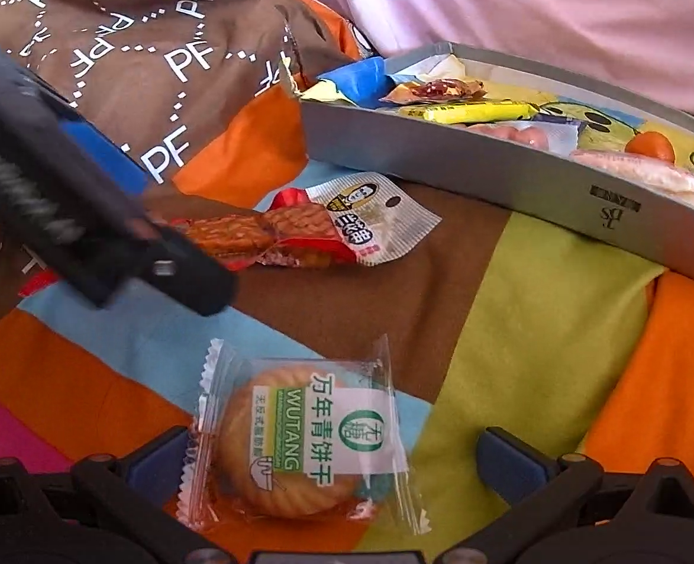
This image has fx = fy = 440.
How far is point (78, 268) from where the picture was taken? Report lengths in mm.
84
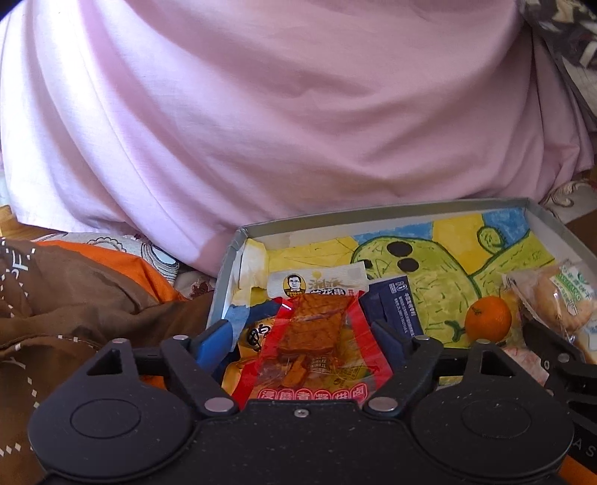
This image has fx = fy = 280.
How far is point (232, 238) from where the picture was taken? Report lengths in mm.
280
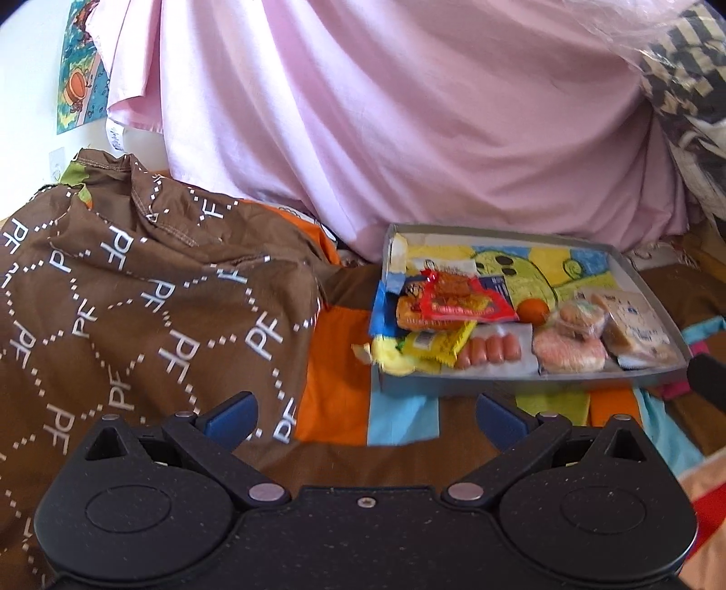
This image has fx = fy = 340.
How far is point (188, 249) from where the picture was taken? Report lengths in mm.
256
